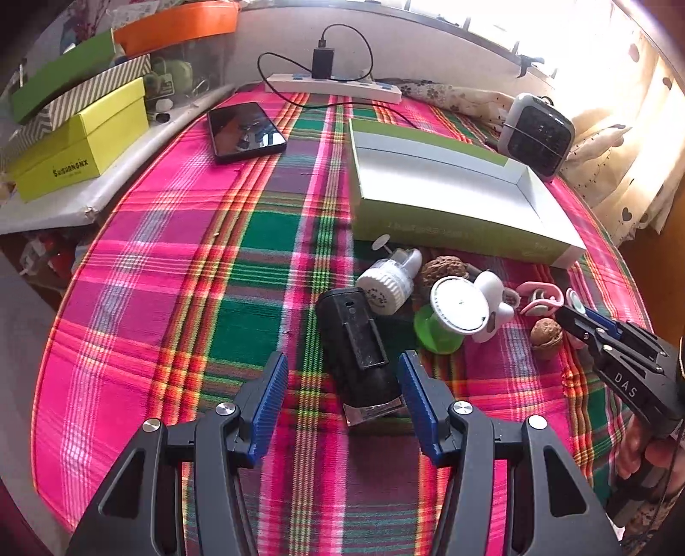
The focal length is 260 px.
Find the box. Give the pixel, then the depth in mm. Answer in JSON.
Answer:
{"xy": [449, 230], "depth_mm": 172}

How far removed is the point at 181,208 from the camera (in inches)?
7.12

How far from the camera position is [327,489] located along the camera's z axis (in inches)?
3.81

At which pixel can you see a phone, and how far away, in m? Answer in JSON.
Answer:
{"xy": [246, 131], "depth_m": 0.243}

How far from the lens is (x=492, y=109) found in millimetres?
411

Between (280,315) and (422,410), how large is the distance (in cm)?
9.2

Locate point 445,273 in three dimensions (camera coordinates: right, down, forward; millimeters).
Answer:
(59, -10, 144)

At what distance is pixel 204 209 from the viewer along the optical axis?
0.596 feet

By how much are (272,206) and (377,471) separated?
0.618 feet

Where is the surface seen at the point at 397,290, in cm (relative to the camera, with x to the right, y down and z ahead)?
(2.8, 0.0, 13.4)

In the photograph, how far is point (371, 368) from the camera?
0.113 meters

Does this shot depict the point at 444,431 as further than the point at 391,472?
No

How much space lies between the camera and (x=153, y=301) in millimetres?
135

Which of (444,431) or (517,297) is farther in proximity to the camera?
(517,297)

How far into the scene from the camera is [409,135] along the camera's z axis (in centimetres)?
24.4

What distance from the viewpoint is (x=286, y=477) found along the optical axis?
0.098m

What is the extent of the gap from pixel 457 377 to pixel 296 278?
11.2cm

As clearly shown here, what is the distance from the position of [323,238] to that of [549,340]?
172mm

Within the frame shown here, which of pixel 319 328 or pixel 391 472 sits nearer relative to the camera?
pixel 391 472
